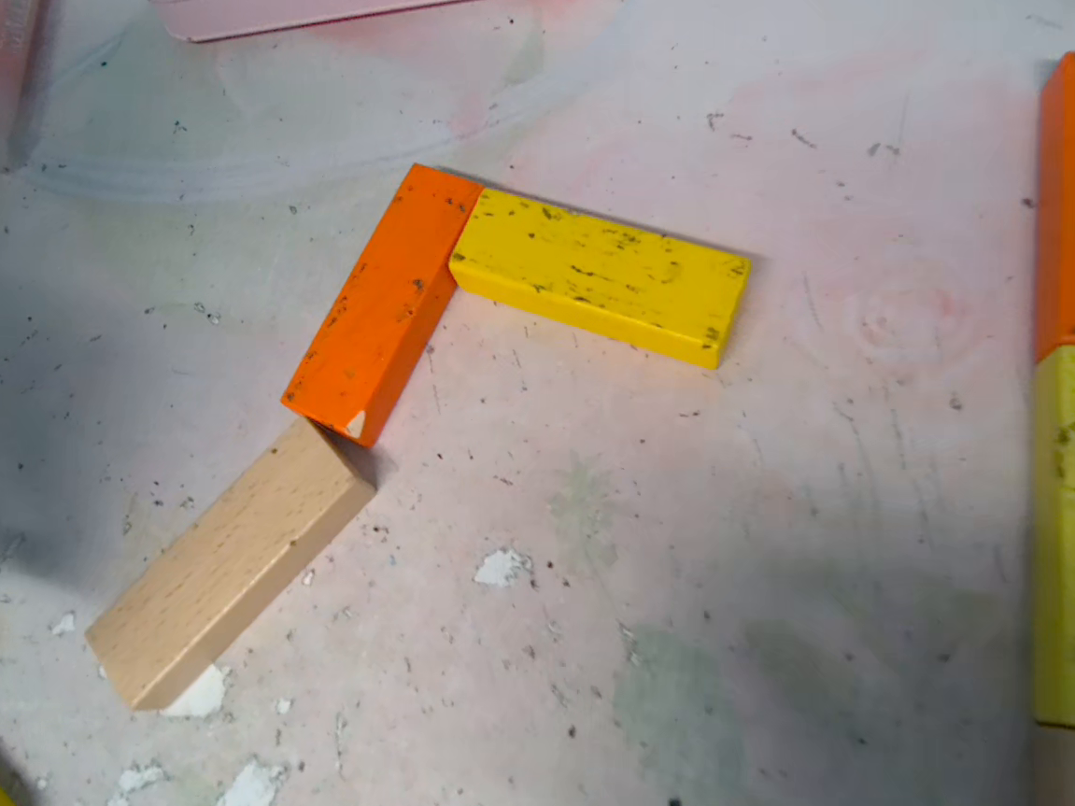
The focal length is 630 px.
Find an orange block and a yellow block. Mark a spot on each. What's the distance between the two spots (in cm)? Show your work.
Orange block: at (377, 327), depth ≈ 20.0 cm
Yellow block: at (644, 288), depth ≈ 18.8 cm
Offset across the image ≈ 8.4 cm
Depth offset = 20.0 - 18.8 = 1.2 cm
Straight-line distance = √(offset across the image² + depth offset²) = √(8.4² + 1.2²) = 8.5 cm
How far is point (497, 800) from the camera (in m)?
0.171
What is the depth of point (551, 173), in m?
0.222
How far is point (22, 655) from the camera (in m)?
0.208
